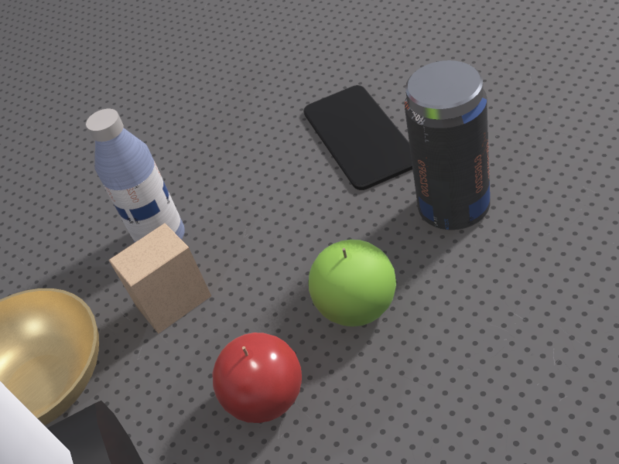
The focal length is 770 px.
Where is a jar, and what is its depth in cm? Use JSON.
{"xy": [449, 144], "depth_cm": 64.7}
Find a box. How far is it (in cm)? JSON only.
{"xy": [161, 277], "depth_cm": 68.2}
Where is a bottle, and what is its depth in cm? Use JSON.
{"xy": [131, 177], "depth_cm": 71.2}
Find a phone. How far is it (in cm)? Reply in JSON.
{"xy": [360, 137], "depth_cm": 83.5}
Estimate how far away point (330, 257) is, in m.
0.65
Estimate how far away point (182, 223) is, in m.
0.81
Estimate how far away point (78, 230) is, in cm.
83.5
